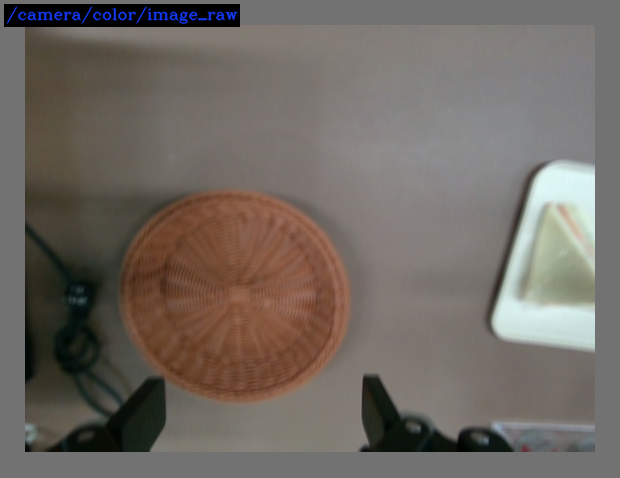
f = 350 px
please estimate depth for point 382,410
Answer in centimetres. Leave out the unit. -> 11.6
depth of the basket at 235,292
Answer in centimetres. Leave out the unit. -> 48.0
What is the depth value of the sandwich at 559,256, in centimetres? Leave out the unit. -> 49.6
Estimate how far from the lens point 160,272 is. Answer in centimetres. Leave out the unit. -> 46.4
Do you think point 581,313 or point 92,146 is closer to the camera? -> point 92,146
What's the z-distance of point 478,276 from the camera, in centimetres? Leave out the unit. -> 50.5
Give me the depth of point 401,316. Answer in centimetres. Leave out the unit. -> 51.5
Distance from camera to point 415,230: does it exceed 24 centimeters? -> Yes.
